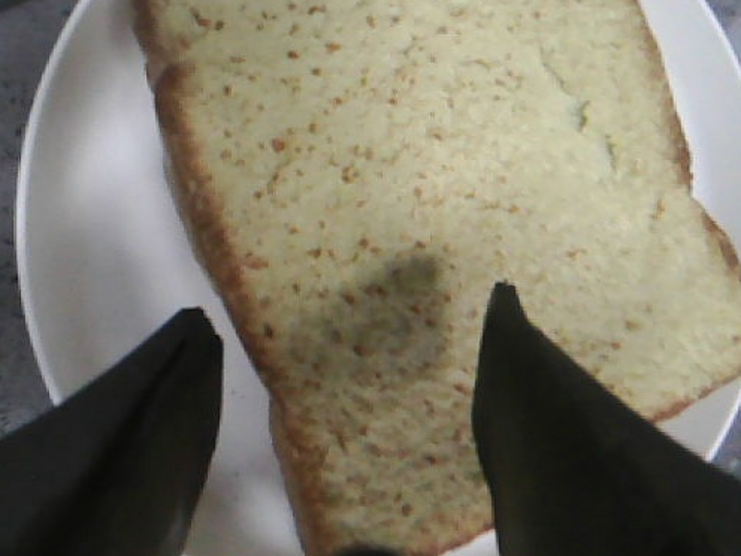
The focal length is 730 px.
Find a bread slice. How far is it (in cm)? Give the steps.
Pixel: (407, 78)
Edges: (206, 268), (664, 78)
Span in pixels = sqrt((664 - 206)**2 + (268 - 78)**2) = 496 px
Real span ~ 11.0 cm
Depth = focal length * real span / span in pixels = 730 * 11.0 / 496 = 16.2 cm
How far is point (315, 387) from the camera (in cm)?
14.2
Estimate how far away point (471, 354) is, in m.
0.150
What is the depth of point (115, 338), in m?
0.162
